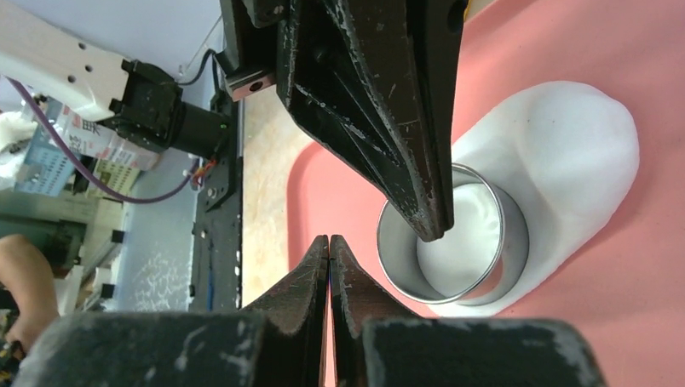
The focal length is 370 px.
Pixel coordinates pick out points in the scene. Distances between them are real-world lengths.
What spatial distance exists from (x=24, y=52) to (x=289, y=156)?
9.73 inches

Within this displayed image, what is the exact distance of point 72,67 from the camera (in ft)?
1.143

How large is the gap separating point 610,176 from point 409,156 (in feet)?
0.266

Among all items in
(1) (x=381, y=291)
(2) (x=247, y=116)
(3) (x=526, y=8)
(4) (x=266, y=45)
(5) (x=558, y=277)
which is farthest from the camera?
(2) (x=247, y=116)

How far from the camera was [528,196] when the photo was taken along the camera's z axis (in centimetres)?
17.0

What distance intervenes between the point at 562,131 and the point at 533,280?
2.67 inches

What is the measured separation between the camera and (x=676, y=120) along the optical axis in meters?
0.147

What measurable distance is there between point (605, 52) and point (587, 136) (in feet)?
0.208

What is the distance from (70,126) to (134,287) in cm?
30.5

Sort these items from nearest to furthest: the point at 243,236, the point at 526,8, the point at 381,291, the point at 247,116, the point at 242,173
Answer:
the point at 381,291 → the point at 526,8 → the point at 243,236 → the point at 242,173 → the point at 247,116

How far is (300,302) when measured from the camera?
0.265 feet

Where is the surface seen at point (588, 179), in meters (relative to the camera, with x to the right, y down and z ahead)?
(0.093, -0.005, 0.139)

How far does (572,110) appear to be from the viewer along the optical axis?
0.476 feet

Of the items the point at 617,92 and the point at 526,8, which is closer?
the point at 617,92

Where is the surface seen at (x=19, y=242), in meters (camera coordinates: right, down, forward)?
(-0.914, 0.140, 1.021)

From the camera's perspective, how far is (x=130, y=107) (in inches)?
15.39

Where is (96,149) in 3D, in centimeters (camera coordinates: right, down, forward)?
(-45.9, -8.3, 67.7)

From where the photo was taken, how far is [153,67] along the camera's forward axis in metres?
0.421

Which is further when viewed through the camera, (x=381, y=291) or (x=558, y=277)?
(x=558, y=277)

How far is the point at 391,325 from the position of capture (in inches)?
1.31

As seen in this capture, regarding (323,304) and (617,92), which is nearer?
(323,304)

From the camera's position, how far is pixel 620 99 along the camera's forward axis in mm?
163

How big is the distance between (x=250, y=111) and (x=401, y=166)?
1.259ft
